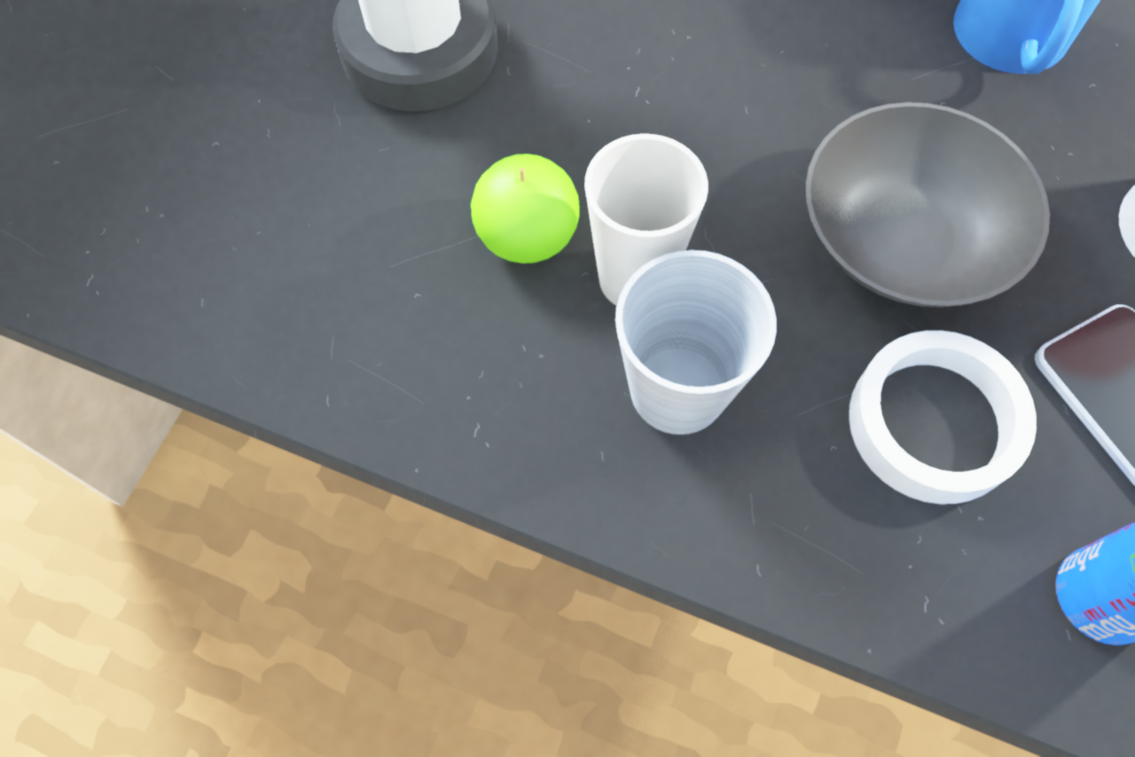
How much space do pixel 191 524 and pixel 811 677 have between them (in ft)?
2.829

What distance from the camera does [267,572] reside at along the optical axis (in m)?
1.305

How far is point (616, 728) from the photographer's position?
48.09 inches

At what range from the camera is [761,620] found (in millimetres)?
522

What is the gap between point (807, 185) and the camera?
1.910ft

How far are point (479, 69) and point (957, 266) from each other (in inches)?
13.28

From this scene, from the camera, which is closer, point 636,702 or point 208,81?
point 208,81

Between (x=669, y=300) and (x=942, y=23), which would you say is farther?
(x=942, y=23)

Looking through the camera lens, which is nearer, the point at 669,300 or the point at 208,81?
the point at 669,300

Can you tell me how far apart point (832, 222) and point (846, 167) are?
0.129 ft

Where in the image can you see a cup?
(692,337)

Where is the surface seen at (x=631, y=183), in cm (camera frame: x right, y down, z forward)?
(3.7, -11.3, 55.6)

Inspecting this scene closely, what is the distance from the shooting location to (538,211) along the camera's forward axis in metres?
0.561

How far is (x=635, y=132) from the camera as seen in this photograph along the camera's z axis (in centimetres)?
65.1

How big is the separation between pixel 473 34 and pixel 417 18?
0.150 feet

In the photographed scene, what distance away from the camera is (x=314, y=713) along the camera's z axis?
1232 mm

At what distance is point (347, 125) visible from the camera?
0.656 metres

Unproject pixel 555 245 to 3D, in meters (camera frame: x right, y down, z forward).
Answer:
(-0.007, -0.080, 0.579)
